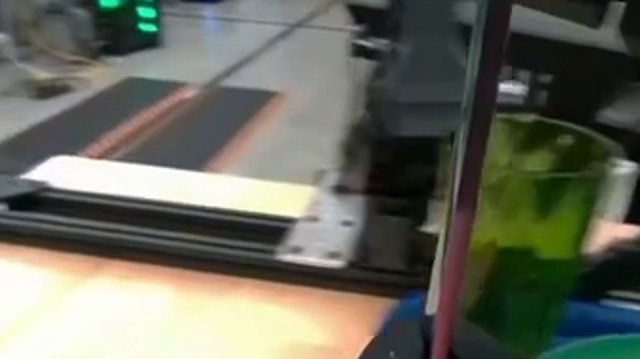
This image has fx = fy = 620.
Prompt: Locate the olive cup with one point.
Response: (541, 237)

